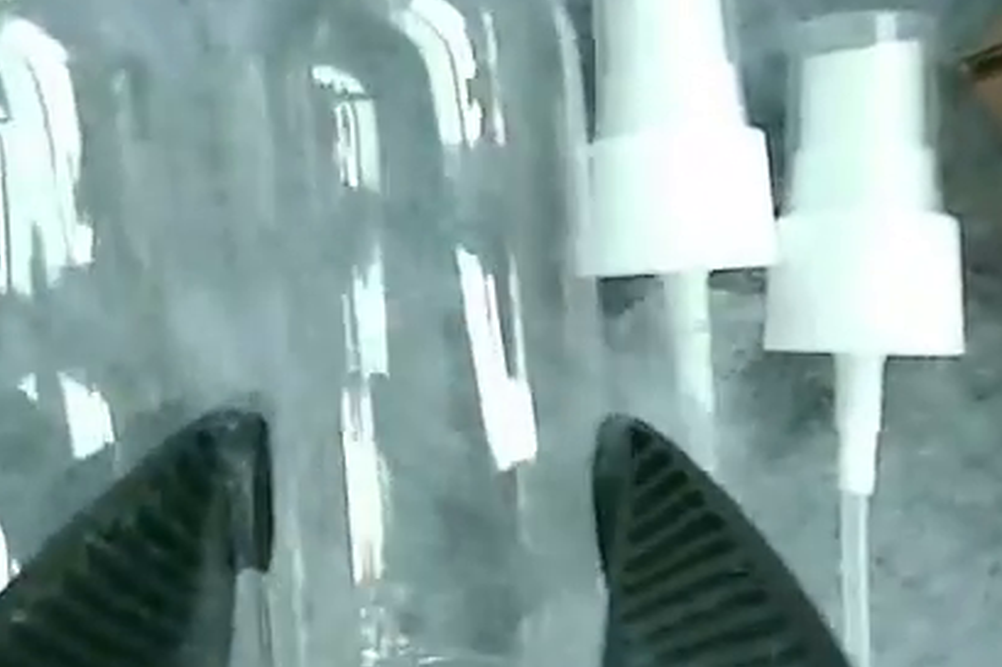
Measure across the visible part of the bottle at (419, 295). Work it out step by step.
True size: about 4.2 cm
Edge pixels: (278, 304), (594, 285)
Apparent size = sqrt((594 - 278)^2 + (304 - 285)^2) = 317 px
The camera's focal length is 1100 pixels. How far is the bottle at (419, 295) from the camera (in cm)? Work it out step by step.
Depth = focal length * true size / apparent size = 1100 * 4.2 / 317 = 14.6 cm
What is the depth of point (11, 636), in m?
0.087
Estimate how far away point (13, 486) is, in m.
0.149
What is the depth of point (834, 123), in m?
0.133
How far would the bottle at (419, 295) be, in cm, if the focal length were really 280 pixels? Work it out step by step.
Depth = focal length * true size / apparent size = 280 * 4.2 / 317 = 3.7 cm
